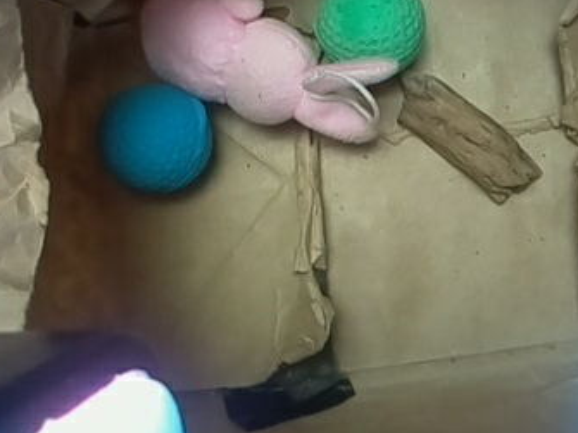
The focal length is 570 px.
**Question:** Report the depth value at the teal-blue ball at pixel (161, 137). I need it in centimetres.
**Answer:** 20.5 cm.

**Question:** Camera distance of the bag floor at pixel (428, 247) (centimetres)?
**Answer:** 22.1 cm.

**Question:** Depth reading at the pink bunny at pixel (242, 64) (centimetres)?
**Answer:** 19.3 cm.

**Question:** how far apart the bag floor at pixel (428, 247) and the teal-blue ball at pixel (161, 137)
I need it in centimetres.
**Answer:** 10.8 cm.

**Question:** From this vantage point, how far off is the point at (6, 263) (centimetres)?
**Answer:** 13.4 cm.

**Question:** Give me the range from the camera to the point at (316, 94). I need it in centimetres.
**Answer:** 19.6 cm.

